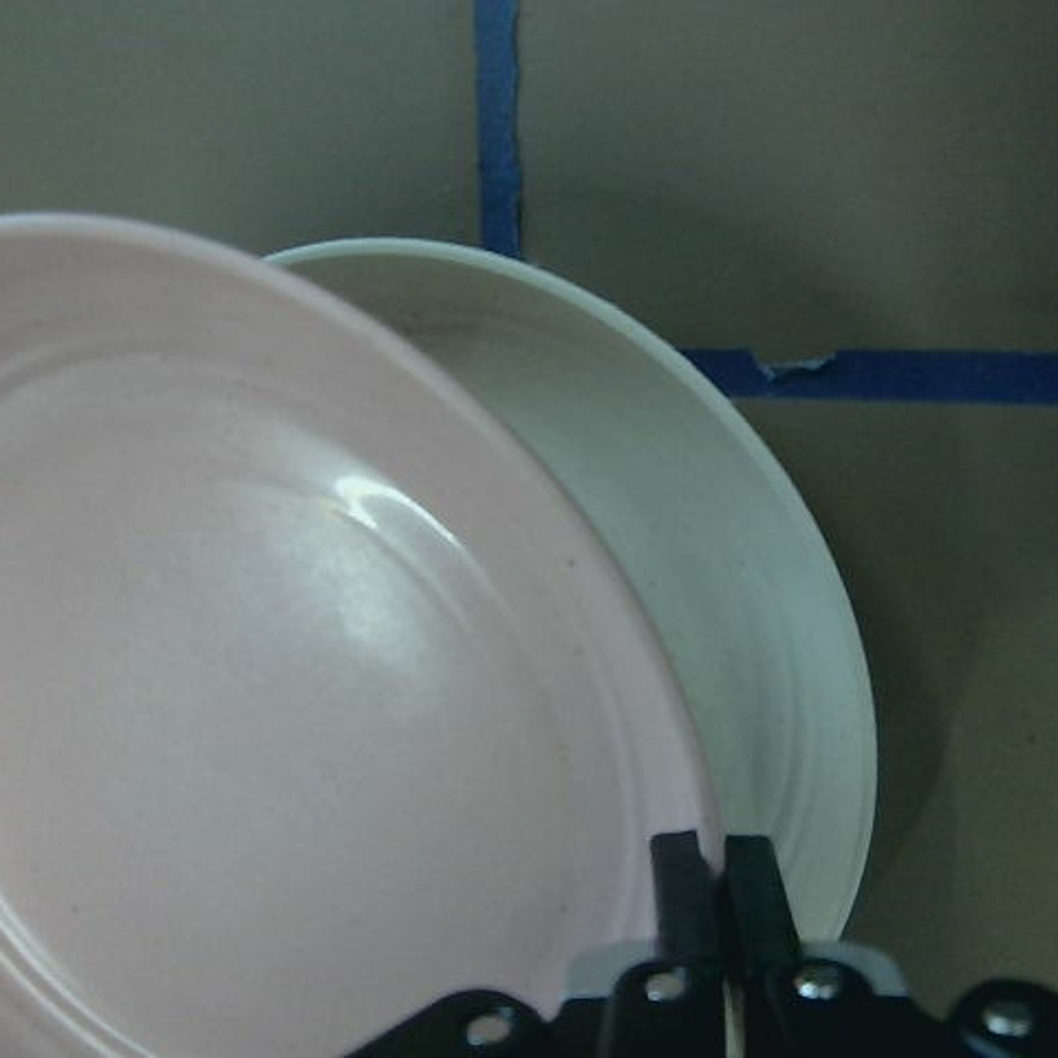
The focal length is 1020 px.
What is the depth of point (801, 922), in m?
0.203
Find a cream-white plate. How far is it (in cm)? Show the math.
Position in the image: (710, 534)
Edges: (432, 243), (874, 802)
Size in pixels = sqrt((874 - 432)^2 + (802 - 243)^2) = 713 px
True size ≈ 13.2 cm
Depth = focal length * true size / size in pixels = 1020 * 13.2 / 713 = 18.9 cm
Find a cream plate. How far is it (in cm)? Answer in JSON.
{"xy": [309, 739], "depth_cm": 18.1}
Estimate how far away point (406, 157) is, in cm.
22.0
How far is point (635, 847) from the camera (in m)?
0.172
